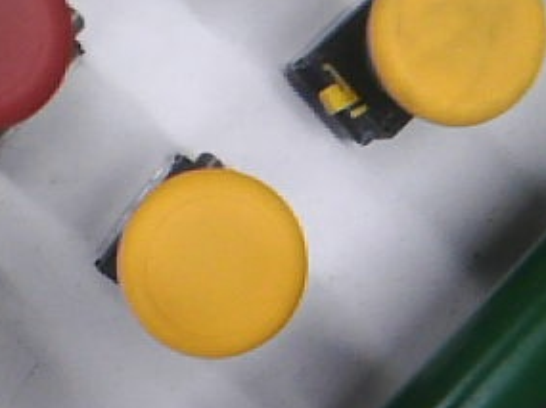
1. Give your best guess for how wide the yellow button seen at column 213, row 259 is.
A: 3.7 cm
B: 1.3 cm
C: 2.2 cm
D: 6.2 cm
A
2. Where along the depth axis is the yellow button seen at column 213, row 259, counting from the camera?
A: 5.3 cm
B: 18.6 cm
C: 10.0 cm
D: 2.8 cm
B
